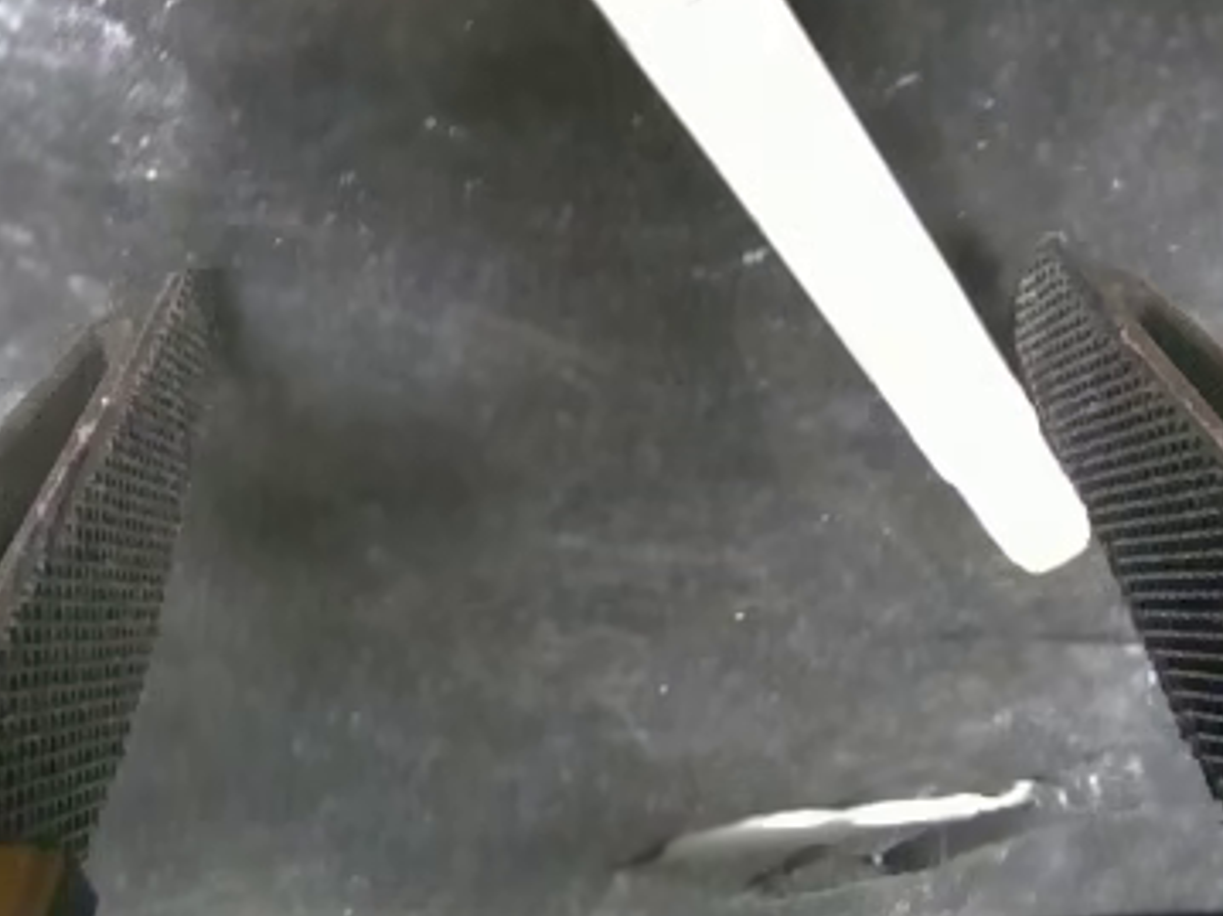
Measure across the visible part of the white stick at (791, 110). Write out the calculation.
True size ≈ 1.6 cm
Edges: (717, 162), (832, 83)
Size in pixels = √((832 − 717)² + (162 − 83)²) = 140 px
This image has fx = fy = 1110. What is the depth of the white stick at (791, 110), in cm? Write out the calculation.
Depth = focal length × true size ÷ size in pixels = 1110 × 1.6 ÷ 140 = 12.7 cm
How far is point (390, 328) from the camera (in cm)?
14.1
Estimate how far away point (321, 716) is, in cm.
17.9
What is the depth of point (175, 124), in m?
0.121
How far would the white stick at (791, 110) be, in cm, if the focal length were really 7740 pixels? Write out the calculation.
Depth = focal length × true size ÷ size in pixels = 7740 × 1.6 ÷ 140 = 88.5 cm
